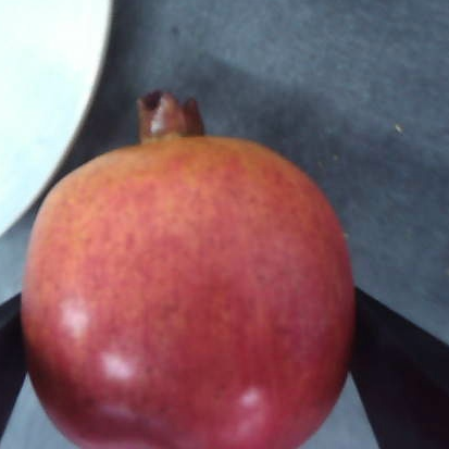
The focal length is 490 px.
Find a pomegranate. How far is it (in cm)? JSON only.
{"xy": [189, 301], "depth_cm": 8.5}
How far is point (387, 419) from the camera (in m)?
0.091
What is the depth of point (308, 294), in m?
0.090
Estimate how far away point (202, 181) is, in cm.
9.3
